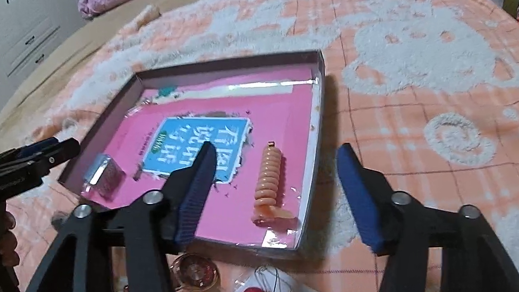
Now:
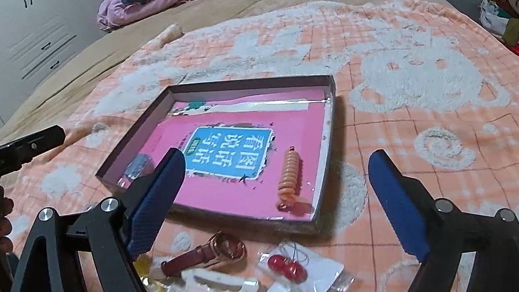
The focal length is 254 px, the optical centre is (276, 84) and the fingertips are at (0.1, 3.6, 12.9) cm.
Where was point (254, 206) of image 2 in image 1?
[226, 219]
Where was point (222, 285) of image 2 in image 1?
out of view
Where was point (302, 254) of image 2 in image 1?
[285, 285]
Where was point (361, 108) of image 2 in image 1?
[357, 90]
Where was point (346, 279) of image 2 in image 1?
out of view
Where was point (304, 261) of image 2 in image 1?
out of view
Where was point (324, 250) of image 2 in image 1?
[315, 278]
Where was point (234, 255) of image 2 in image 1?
[203, 282]
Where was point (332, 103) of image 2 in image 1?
[321, 84]
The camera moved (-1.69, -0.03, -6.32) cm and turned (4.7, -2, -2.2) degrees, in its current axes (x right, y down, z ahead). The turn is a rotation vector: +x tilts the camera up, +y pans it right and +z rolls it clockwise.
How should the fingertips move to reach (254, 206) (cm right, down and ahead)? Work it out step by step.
In image 1: (226, 219)
Lens distortion: too large to triangulate
Depth: about 24.7 cm
Right of the camera: about -2.3 cm
Down from the camera: about 12.8 cm
From the fingertips = (right, down, depth) - fingertips = (-2.3, 12.8, 24.7) - (0.1, 3.6, 12.9) = (-2.4, 9.2, 11.8) cm
Would closing now pinch that exact spot? no
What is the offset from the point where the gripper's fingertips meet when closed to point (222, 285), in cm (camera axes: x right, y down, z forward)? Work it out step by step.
In image 1: out of view, so can't triangulate
Depth: about 16.5 cm
Right of the camera: about -4.7 cm
Down from the camera: about 17.3 cm
From the fingertips = (right, down, depth) - fingertips = (-4.7, 17.3, 16.5) - (0.1, 3.6, 12.9) = (-4.8, 13.7, 3.6) cm
Would closing now pinch that exact spot? no
